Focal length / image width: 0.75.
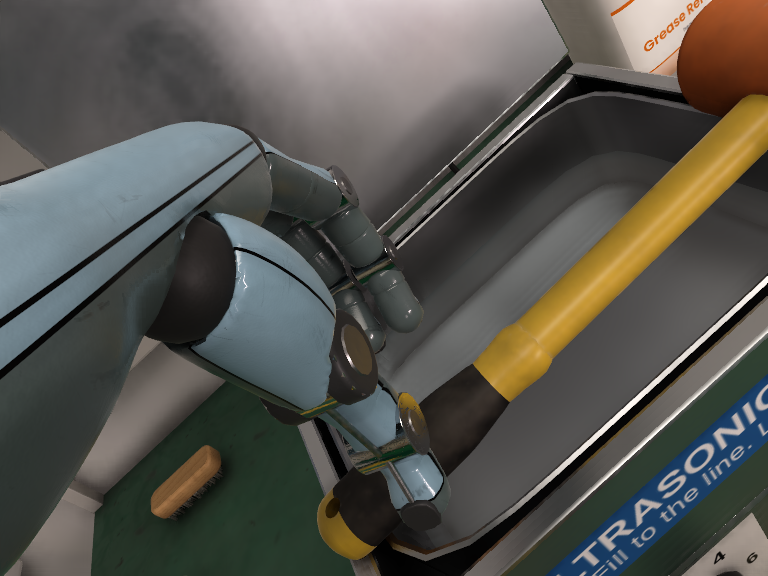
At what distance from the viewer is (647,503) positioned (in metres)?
0.233

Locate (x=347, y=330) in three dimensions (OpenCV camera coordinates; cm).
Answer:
(-0.9, 1.0, 14.1)

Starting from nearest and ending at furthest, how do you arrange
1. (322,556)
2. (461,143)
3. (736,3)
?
1. (736,3)
2. (461,143)
3. (322,556)

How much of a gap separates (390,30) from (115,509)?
2.329 ft

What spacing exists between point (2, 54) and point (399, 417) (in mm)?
296

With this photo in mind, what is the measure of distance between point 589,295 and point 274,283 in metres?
0.166

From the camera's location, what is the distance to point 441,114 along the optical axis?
0.393 metres

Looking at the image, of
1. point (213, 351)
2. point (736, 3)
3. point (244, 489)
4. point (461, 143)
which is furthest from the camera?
point (244, 489)

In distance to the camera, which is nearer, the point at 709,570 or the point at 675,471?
the point at 675,471

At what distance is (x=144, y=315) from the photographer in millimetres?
87

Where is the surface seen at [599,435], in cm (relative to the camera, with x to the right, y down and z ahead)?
(8.5, 5.8, 23.0)

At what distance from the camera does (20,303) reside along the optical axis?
64 mm

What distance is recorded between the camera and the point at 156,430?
2.654 feet

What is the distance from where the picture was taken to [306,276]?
0.396ft

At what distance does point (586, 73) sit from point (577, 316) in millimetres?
225

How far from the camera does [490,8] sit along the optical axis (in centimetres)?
37.7

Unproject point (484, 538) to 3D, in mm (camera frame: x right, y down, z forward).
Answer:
(40, 101, 235)

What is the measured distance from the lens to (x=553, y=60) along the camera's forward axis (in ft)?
1.328

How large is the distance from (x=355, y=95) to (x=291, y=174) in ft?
0.728

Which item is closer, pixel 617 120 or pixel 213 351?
pixel 213 351

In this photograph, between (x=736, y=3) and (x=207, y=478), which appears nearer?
(x=736, y=3)

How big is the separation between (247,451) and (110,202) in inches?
25.08

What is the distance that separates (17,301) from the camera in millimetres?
64
